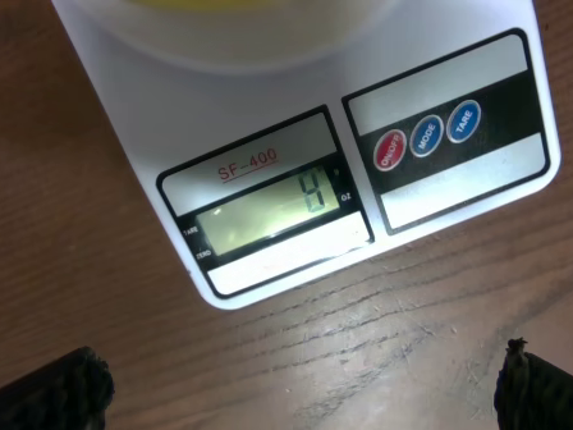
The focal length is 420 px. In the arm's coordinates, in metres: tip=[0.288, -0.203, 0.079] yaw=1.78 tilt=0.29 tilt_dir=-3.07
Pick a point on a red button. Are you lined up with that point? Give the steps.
Red button: at (389, 149)
Where the gripper would land: (296, 283)
Offset right in the picture: about 0.034 m
Offset up in the picture: about 0.053 m
Picture right, in the arm's axes = (cos(yaw), sin(yaw)) = (cos(1.78), sin(1.78)) = (-0.208, 0.978)
Picture up, in the arm's axes = (-sin(yaw), cos(yaw)) = (-0.978, -0.208)
Move = offset right * picture right + offset up * picture up = 0.034 * (-0.208, 0.978) + 0.053 * (-0.978, -0.208) = (-0.059, 0.022) m
Goal = tip + move = (0.288, -0.203) + (-0.059, 0.022) = (0.229, -0.181) m
Length of the move = sqrt((-0.059)^2 + 0.022^2) = 0.063 m
Lined up (within 0.02 m)? 0.063 >= 0.02, so no
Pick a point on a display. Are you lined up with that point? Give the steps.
Display: at (298, 199)
Where the gripper would land: (296, 283)
Offset right in the picture: about 0.001 m
Offset up in the picture: about 0.035 m
Picture right, in the arm's axes = (cos(yaw), sin(yaw)) = (cos(1.78), sin(1.78)) = (-0.208, 0.978)
Picture up, in the arm's axes = (-sin(yaw), cos(yaw)) = (-0.978, -0.208)
Move = offset right * picture right + offset up * picture up = 0.001 * (-0.208, 0.978) + 0.035 * (-0.978, -0.208) = (-0.034, -0.006) m
Goal = tip + move = (0.288, -0.203) + (-0.034, -0.006) = (0.254, -0.209) m
Length of the move = sqrt((-0.034)^2 + (-0.006)^2) = 0.035 m
Lined up (within 0.02 m)? 0.035 >= 0.02, so no
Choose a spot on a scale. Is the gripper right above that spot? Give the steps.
Scale: at (312, 158)
Where the gripper would land: (296, 283)
Offset right in the picture: about 0.005 m
Offset up in the picture: about 0.050 m
Picture right, in the arm's axes = (cos(yaw), sin(yaw)) = (cos(1.78), sin(1.78)) = (-0.208, 0.978)
Picture up, in the arm's axes = (-sin(yaw), cos(yaw)) = (-0.978, -0.208)
Move = offset right * picture right + offset up * picture up = 0.005 * (-0.208, 0.978) + 0.050 * (-0.978, -0.208) = (-0.050, -0.006) m
Goal = tip + move = (0.288, -0.203) + (-0.050, -0.006) = (0.238, -0.209) m
Length of the move = sqrt((-0.050)^2 + (-0.006)^2) = 0.050 m
Lined up (within 0.02 m)? 0.050 >= 0.02, so no
